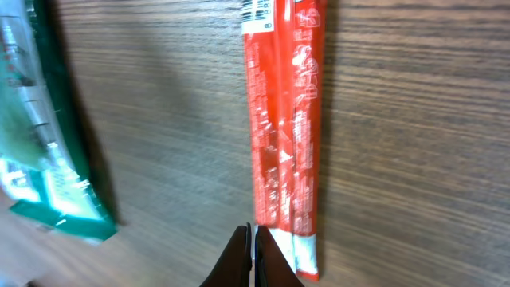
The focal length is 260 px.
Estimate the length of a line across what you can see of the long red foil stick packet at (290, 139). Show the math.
Real size ≈ 2.7 cm
Endpoints: (252, 139), (319, 139)
Size in the image = 319 - 252 = 67 px
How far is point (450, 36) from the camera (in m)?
0.076
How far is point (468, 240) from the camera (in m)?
0.092
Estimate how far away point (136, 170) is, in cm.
16.8
